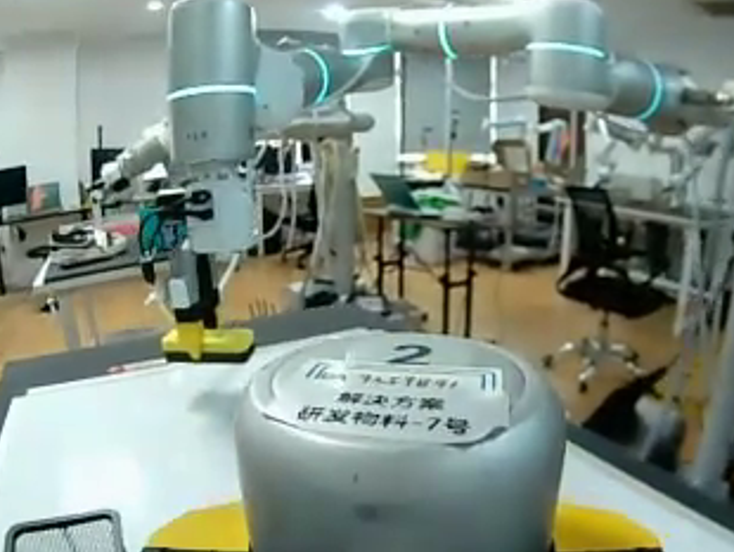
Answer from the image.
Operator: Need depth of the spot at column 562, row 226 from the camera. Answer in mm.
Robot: Roughly 4708mm.
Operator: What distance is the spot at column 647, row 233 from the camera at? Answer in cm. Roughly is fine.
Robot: The spot at column 647, row 233 sits about 327cm away.
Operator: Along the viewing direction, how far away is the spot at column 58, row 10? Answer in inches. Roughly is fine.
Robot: It's 130in away.
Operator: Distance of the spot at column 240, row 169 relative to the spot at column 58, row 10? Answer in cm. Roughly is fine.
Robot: It's about 441cm.
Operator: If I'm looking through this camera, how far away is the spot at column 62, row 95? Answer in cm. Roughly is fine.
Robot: Its depth is about 407cm.
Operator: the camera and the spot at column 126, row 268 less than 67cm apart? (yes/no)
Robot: No
